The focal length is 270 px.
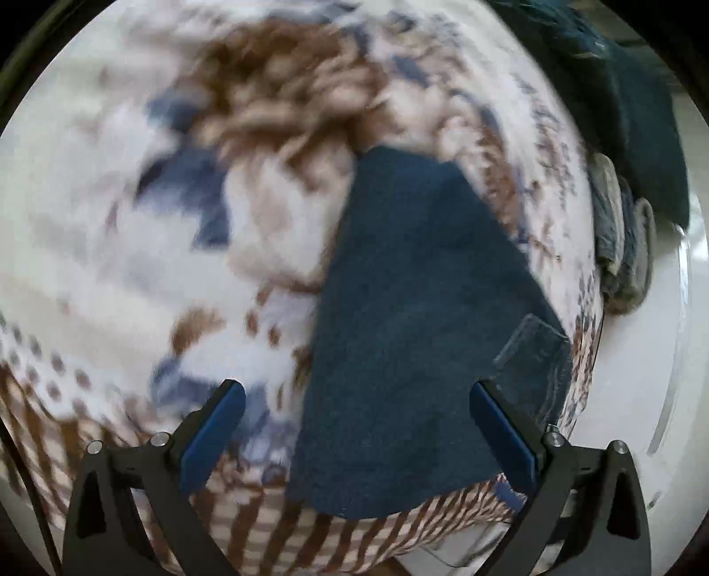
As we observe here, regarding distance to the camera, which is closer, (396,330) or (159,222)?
(159,222)

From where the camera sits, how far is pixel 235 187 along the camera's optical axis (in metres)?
0.125

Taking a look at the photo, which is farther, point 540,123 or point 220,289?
point 540,123

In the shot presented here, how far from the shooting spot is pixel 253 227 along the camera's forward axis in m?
0.135

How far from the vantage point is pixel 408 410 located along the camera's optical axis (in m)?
0.173

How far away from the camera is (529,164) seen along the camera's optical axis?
0.863 feet

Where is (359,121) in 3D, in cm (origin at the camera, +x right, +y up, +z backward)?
(0.2, 11.8, -15.1)

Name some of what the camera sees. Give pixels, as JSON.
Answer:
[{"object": "patterned bedspread", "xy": [111, 248]}]

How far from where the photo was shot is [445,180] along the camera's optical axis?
172mm

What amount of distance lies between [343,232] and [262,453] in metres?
0.152

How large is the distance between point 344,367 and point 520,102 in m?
0.422

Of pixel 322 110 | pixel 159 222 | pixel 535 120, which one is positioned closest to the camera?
pixel 159 222

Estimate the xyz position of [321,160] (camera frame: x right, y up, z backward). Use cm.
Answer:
(-2.1, 8.5, -14.8)

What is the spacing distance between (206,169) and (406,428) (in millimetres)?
205

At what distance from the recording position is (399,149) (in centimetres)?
16.0

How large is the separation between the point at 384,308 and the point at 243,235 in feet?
0.305

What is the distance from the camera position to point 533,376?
0.229m

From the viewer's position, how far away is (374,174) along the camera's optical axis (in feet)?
0.513
